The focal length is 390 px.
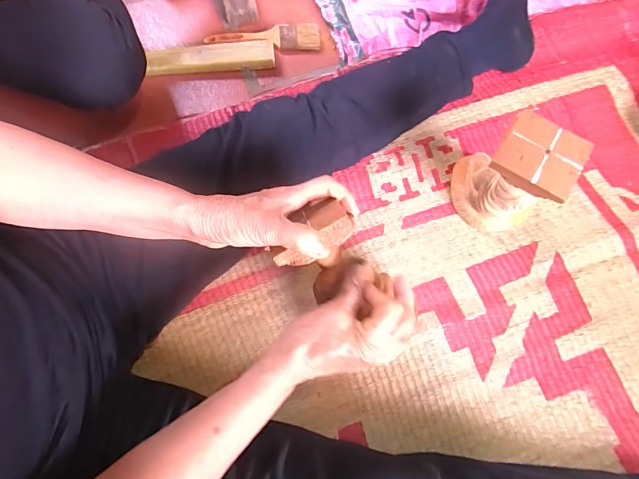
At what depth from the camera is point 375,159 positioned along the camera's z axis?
553 mm

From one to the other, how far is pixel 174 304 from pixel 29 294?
159 millimetres

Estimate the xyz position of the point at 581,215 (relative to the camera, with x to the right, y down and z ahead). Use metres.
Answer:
(0.361, -0.033, 0.531)

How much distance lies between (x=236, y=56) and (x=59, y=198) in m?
0.382

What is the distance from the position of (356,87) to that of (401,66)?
0.283 ft

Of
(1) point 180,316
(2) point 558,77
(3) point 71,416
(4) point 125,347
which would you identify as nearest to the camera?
(3) point 71,416

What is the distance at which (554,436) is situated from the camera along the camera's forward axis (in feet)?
1.493

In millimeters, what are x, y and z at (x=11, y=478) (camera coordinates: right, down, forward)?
(-199, 155, 249)

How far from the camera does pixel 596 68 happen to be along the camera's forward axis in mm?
588

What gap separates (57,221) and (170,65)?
36.2 cm

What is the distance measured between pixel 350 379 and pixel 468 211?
0.271 meters

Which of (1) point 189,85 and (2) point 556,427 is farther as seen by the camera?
(1) point 189,85

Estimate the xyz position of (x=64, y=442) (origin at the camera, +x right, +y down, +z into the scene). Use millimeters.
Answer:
(-197, 157, 298)

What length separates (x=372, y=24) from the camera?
0.615 metres

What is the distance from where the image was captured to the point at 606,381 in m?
0.471

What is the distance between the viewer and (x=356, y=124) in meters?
0.490

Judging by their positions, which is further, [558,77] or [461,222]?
[558,77]

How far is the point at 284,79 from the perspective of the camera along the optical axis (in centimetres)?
60.1

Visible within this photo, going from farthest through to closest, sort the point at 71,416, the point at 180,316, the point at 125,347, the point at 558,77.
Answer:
the point at 558,77 → the point at 180,316 → the point at 125,347 → the point at 71,416

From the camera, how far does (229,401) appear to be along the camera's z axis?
30.7 centimetres

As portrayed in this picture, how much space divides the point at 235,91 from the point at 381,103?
9.24 inches

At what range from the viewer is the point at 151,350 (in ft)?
1.584
